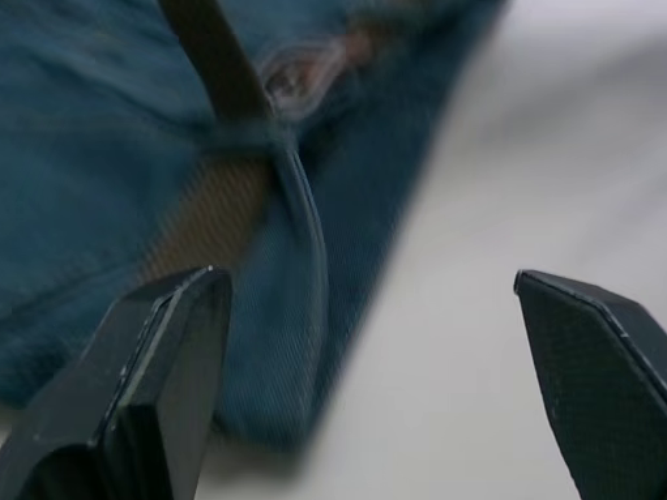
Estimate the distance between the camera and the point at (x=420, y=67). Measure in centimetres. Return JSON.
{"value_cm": 28.1}
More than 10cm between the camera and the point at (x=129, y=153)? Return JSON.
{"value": true}
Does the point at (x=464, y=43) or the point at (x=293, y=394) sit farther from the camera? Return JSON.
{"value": "point at (x=464, y=43)"}
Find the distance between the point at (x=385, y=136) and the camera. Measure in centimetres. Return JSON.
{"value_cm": 24.3}
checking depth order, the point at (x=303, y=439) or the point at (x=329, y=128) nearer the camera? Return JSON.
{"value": "point at (x=303, y=439)"}
